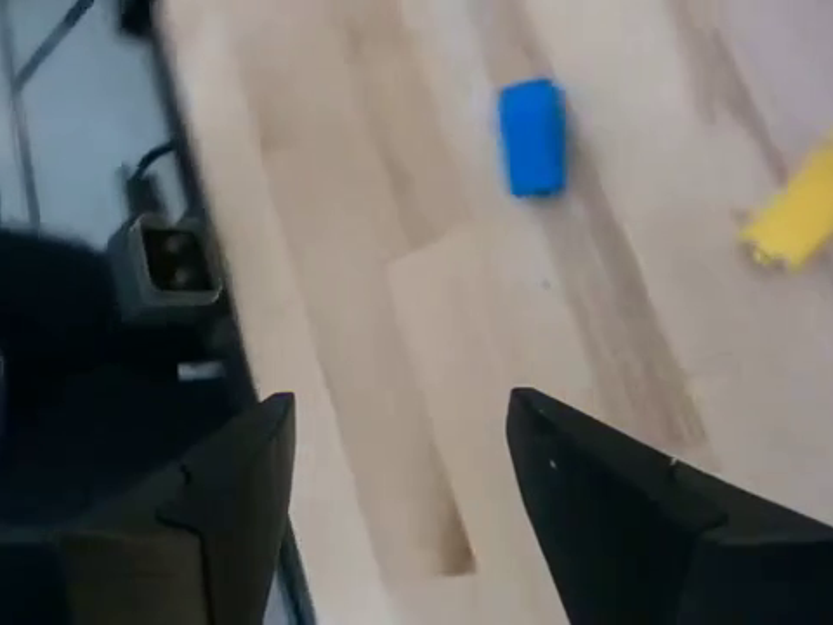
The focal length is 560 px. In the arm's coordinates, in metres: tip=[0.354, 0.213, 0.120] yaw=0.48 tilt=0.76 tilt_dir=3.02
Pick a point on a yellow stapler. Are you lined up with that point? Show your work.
Yellow stapler: at (819, 197)
Going straight down, the gripper lands at: (575, 379)
Error right in the picture ~ 0.069 m
Error up in the picture ~ 0.053 m
Picture right, in the arm's axes = (cos(yaw), sin(yaw)) = (cos(0.48), sin(0.48)) = (0.887, 0.462)
Picture up, in the arm's axes = (-sin(yaw), cos(yaw)) = (-0.462, 0.887)
Move = error right * picture right + error up * picture up = 0.069 * (0.887, 0.462) + 0.053 * (-0.462, 0.887) = (0.037, 0.079) m
Target = tip + move = (0.354, 0.213) + (0.037, 0.079) = (0.391, 0.292) m
Distance to move = sqrt(0.037**2 + 0.079**2) = 0.087 m
Lined up (within 0.02 m)? 0.087 >= 0.02, so no
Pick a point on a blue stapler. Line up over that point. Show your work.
Blue stapler: at (531, 134)
Going straight down, the gripper lands at: (575, 379)
Error right in the picture ~ -0.007 m
Error up in the picture ~ 0.085 m
Picture right, in the arm's axes = (cos(yaw), sin(yaw)) = (cos(0.48), sin(0.48)) = (0.887, 0.462)
Picture up, in the arm's axes = (-sin(yaw), cos(yaw)) = (-0.462, 0.887)
Move = error right * picture right + error up * picture up = -0.007 * (0.887, 0.462) + 0.085 * (-0.462, 0.887) = (-0.045, 0.072) m
Target = tip + move = (0.354, 0.213) + (-0.045, 0.072) = (0.309, 0.285) m
Distance to move = sqrt((-0.045)**2 + 0.072**2) = 0.085 m
Lined up to begin with (within 0.02 m)? 0.085 >= 0.02, so no
